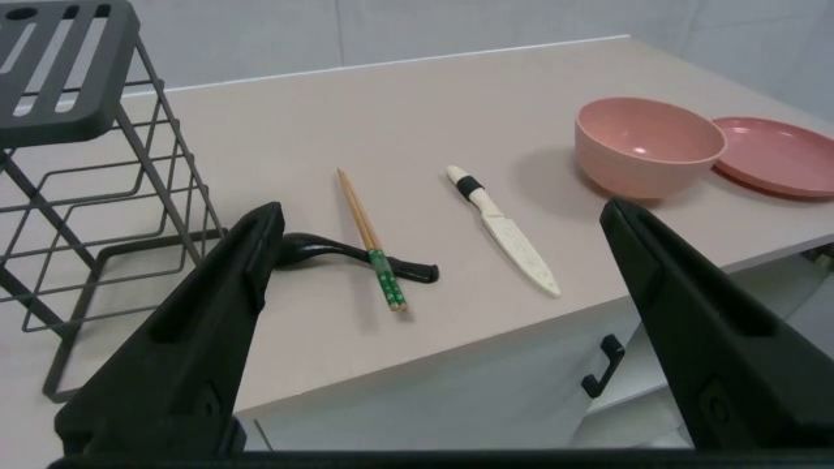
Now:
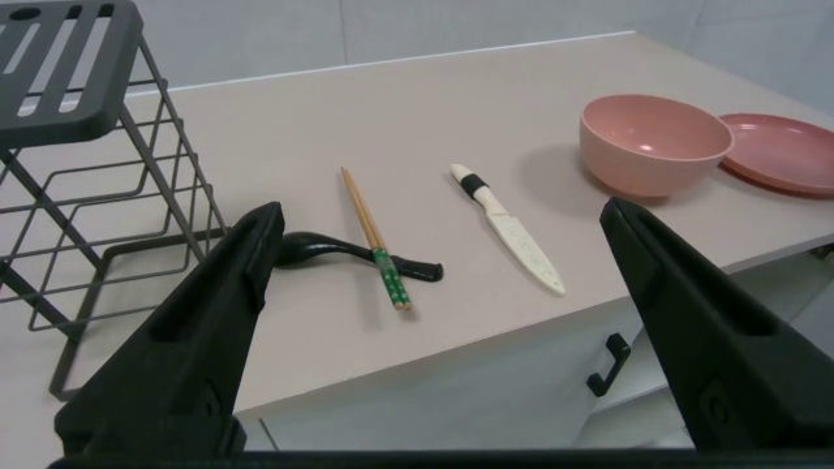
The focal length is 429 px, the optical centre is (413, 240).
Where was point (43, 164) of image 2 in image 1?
[38, 164]
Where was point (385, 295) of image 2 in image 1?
[380, 296]
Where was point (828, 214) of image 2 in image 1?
[819, 216]
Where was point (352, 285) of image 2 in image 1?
[348, 287]
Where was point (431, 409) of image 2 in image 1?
[427, 410]
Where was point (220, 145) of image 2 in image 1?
[216, 146]
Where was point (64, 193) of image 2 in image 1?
[59, 193]
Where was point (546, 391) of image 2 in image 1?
[541, 392]
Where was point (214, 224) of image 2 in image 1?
[210, 225]
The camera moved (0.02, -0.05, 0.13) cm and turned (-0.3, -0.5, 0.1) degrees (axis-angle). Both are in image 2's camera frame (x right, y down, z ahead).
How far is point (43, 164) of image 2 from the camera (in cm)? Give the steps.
In image 1: (38, 164)
Lens distortion: small
Corrected for the turn = (38, 164) rotated by (0.3, 0.5, -0.1) degrees = (44, 163)
Disparity in x = 44 - 43 = 1 px, too small to triangulate
Depth ≈ 51.8 cm
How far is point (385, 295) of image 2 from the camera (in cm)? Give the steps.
In image 1: (380, 296)
Lens distortion: small
Corrected for the turn = (380, 296) rotated by (0.3, 0.5, -0.1) degrees = (384, 294)
Disparity in x = 384 - 385 = -1 px, too small to triangulate
Depth ≈ 36.6 cm
